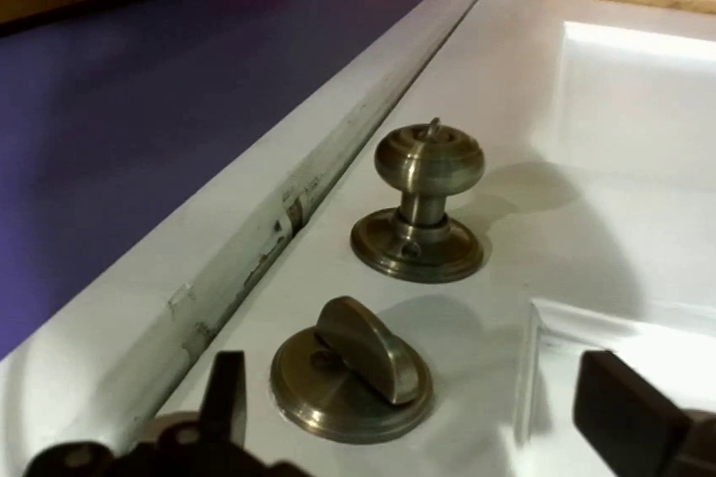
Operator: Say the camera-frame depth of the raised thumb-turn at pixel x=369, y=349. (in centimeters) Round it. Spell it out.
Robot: twenty-two centimetres
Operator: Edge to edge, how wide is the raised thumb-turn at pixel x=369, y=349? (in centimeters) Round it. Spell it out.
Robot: two centimetres
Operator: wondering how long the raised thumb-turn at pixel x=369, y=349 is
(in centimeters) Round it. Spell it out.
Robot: five centimetres
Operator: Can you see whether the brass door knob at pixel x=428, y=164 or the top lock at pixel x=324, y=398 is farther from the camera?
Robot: the brass door knob
